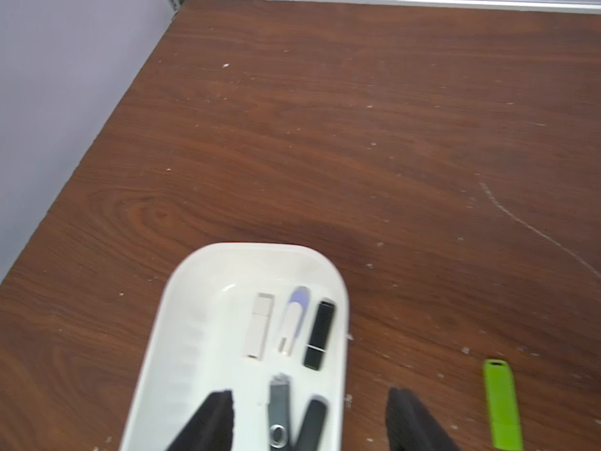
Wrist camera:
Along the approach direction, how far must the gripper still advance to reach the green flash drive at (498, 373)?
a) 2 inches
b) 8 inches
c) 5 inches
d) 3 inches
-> c) 5 inches
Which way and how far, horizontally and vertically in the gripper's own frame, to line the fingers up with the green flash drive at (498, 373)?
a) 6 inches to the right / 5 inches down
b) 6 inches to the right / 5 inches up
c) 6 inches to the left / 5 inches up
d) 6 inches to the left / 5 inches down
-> a) 6 inches to the right / 5 inches down
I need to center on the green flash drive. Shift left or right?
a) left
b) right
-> b) right
